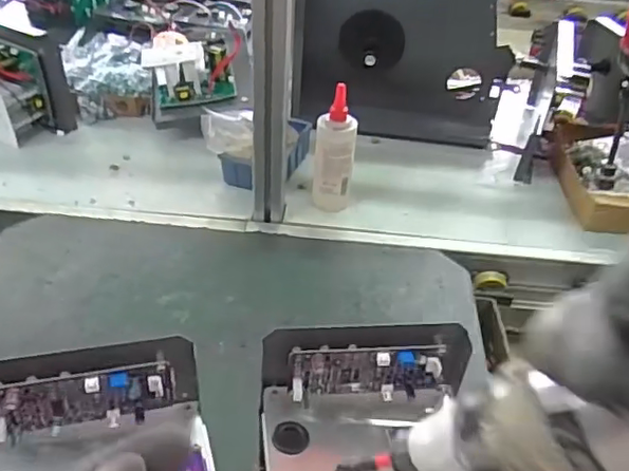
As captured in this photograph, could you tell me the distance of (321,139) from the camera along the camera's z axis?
796mm

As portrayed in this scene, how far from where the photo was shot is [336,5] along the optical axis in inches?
38.16

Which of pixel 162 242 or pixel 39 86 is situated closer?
pixel 162 242

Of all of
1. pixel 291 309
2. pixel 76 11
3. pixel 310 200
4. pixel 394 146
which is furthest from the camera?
pixel 76 11

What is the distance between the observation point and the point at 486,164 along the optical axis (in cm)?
97.0

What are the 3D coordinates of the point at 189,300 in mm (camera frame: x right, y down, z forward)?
(-144, 75, 706)

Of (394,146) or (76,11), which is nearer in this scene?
(394,146)

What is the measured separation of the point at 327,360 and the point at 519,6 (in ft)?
4.957

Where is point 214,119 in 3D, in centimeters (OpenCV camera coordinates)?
(-13.7, -15.8, 83.7)

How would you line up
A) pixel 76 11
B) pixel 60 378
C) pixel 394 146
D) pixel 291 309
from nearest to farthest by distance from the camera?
pixel 60 378
pixel 291 309
pixel 394 146
pixel 76 11

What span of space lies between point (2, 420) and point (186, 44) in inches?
27.45

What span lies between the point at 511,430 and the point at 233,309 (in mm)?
543

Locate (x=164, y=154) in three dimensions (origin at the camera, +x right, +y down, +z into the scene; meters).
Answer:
(-0.235, -0.127, 0.961)

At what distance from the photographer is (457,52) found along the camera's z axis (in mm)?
994

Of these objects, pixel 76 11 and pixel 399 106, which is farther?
pixel 76 11

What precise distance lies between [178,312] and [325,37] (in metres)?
0.536

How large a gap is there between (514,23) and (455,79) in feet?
2.566

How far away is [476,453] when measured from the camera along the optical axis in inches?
7.50

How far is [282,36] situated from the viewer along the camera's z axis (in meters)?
0.675

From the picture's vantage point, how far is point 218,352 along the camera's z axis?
0.651 meters

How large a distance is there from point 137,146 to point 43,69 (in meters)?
0.175

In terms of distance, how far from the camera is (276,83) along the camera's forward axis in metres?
0.705

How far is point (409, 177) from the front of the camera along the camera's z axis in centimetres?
93.5
